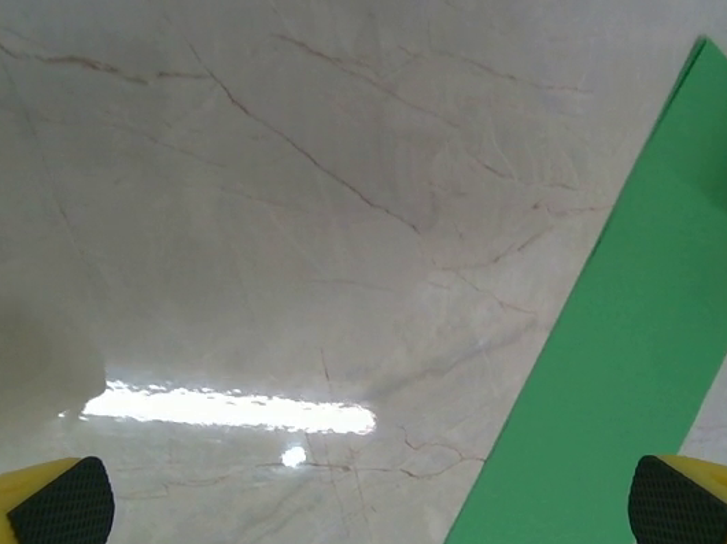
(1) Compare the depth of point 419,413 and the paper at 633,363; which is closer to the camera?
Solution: Point 419,413
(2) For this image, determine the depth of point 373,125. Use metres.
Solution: About 0.123 m
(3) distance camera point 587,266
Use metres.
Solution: About 0.167 m
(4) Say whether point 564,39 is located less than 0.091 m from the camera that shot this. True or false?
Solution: False
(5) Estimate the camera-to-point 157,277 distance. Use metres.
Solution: About 0.110 m
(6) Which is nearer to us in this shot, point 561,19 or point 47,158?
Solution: Point 47,158
